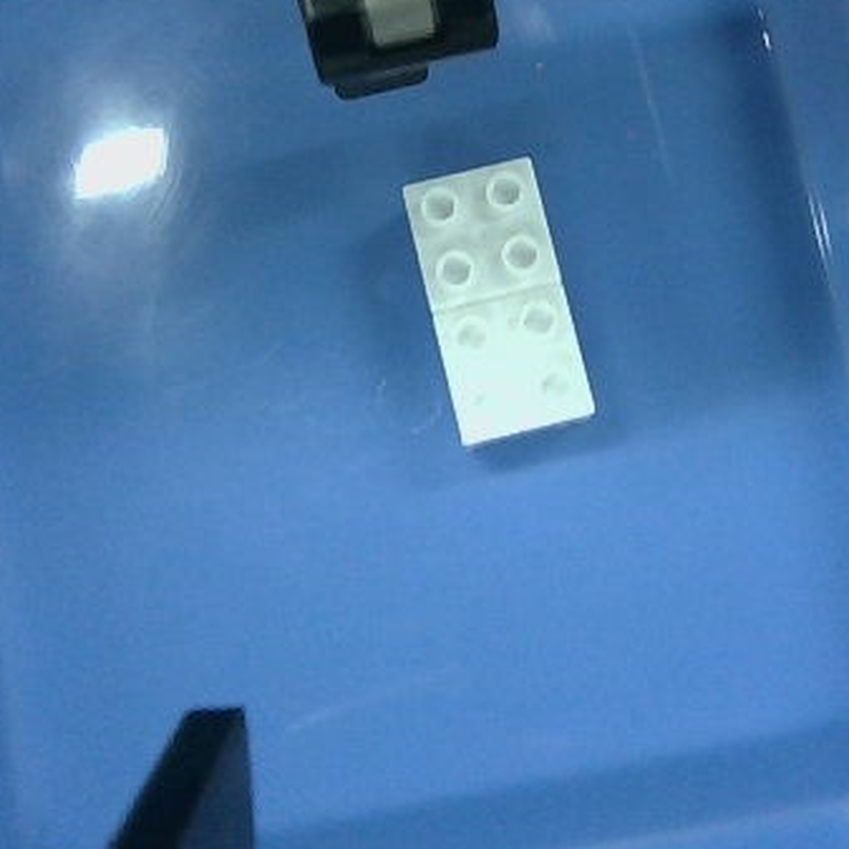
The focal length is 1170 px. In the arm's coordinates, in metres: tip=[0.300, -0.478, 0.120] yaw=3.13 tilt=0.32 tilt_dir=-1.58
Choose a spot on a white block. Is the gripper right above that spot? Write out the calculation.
White block: pixel (502, 323)
Spot straight below the gripper: (566, 655)
Offset right in the picture ≈ -0.014 m
Offset up in the picture ≈ 0.076 m
Picture right, in the arm's axes = (cos(yaw), sin(yaw)) = (cos(3.13), sin(3.13)) = (-1.000, 0.012)
Picture up, in the arm's axes = (-sin(yaw), cos(yaw)) = (-0.012, -1.000)
Move = offset right * picture right + offset up * picture up = -0.014 * (-1.000, 0.012) + 0.076 * (-0.012, -1.000) = (0.013, -0.076) m
Target = tip + move = (0.300, -0.478) + (0.013, -0.076) = (0.313, -0.554) m
Length of the move = sqrt(0.013^2 + (-0.076)^2) = 0.077 m
Lined up (within 0.02 m)? 0.077 >= 0.02, so no
